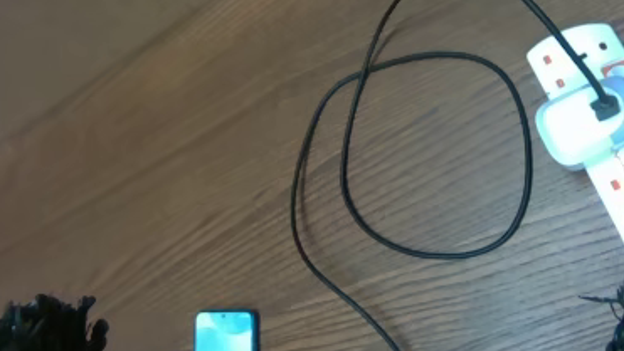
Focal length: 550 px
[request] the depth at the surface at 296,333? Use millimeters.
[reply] 520 millimeters
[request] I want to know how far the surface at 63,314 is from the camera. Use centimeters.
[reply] 9.3 centimeters
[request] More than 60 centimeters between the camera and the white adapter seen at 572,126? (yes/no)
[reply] No
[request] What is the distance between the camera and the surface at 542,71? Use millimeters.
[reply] 410 millimeters
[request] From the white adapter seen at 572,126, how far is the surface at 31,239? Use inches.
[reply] 27.4 inches
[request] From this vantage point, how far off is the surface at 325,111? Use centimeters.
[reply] 54.7 centimeters
